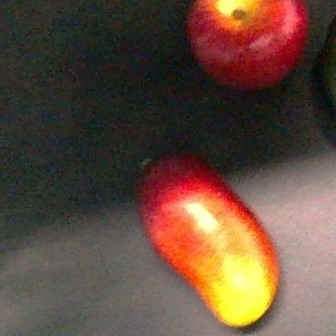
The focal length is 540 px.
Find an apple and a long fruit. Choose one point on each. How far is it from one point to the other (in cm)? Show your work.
Apple: at (249, 29), depth ≈ 34.5 cm
Long fruit: at (209, 238), depth ≈ 33.3 cm
Gap across the image ≈ 13.4 cm
Depth gap = 34.5 − 33.3 = 1.2 cm
Distance = √(gap across the image² + depth gap²) = √(13.4² + 1.2²) = 13.5 cm
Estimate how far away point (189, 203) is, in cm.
34.1
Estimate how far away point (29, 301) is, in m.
0.40
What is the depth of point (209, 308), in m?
0.36
